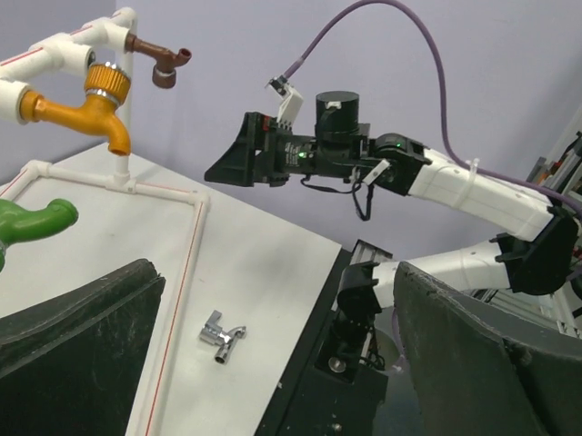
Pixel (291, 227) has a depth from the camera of 97 cm.
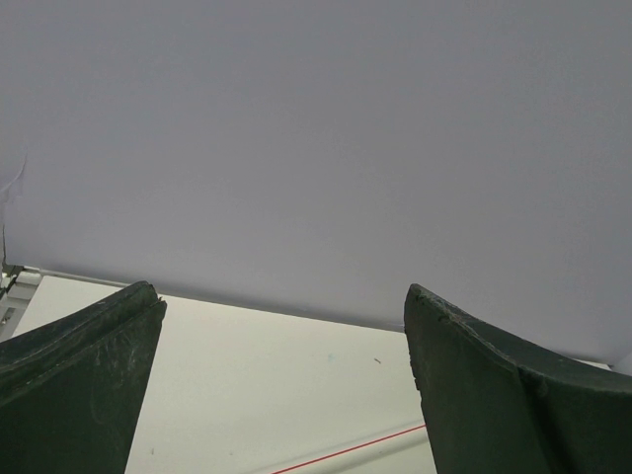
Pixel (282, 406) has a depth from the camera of 56 cm.
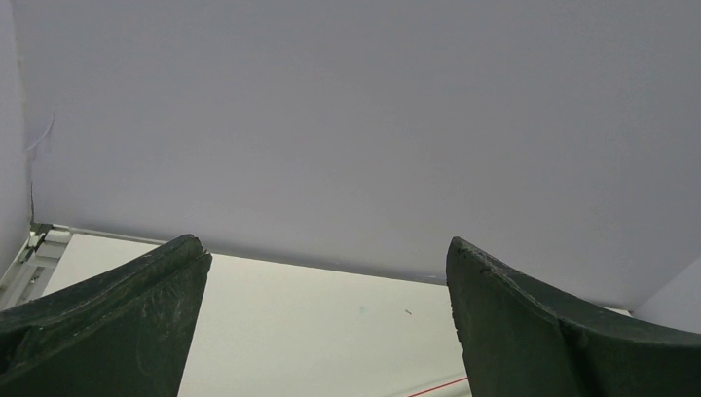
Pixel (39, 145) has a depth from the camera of 50 cm.
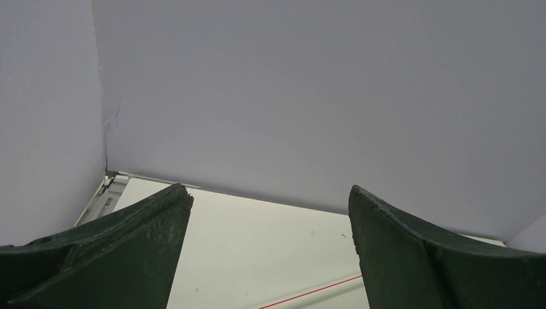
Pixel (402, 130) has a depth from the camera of 60 cm.
